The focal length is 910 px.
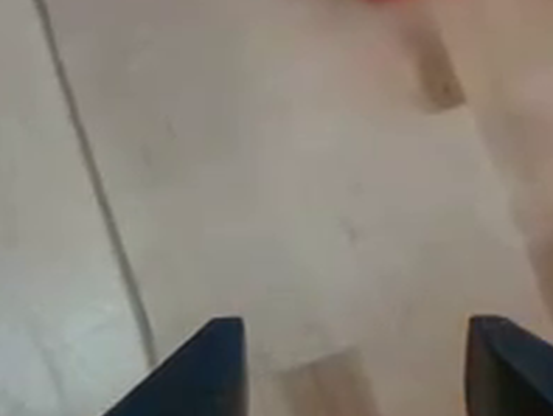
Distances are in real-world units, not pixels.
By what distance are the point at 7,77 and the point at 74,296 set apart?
51 millimetres

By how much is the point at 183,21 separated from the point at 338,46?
0.118 feet

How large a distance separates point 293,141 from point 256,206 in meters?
0.02

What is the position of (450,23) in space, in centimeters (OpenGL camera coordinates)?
(4.1, 4.3, -21.5)

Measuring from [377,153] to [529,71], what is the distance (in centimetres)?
4.2

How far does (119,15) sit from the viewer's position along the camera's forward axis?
20.8 centimetres

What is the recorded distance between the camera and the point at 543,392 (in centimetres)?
8.8

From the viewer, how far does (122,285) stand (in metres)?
0.20

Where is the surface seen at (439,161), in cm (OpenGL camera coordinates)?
(3.7, 1.1, -20.8)

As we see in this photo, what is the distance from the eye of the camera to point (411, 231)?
20.4 centimetres

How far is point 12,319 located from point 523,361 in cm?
12.7

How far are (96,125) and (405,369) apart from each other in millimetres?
86

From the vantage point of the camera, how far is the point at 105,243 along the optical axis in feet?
0.65

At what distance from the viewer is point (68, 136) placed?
20.2 cm

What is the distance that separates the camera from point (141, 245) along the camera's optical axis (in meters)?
0.20

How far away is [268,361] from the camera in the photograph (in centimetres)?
19.6

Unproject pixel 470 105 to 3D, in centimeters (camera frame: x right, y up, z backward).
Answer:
(4.5, 2.4, -21.1)

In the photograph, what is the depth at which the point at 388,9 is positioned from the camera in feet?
0.70
